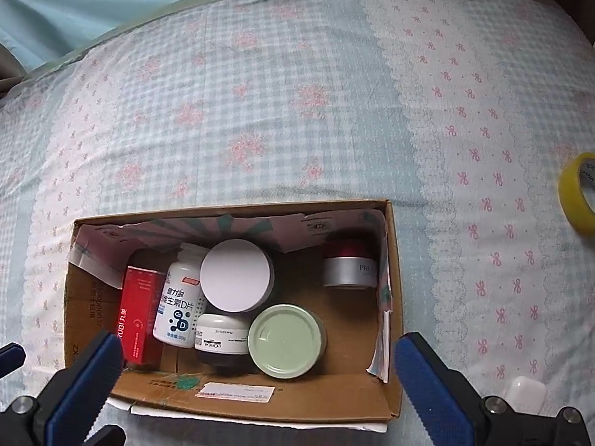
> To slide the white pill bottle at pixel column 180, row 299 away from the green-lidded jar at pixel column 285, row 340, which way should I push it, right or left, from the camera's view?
left
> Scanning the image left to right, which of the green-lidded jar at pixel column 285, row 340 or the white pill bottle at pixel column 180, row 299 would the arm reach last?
the green-lidded jar
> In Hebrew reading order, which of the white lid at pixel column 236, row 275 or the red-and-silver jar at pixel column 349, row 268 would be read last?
the white lid
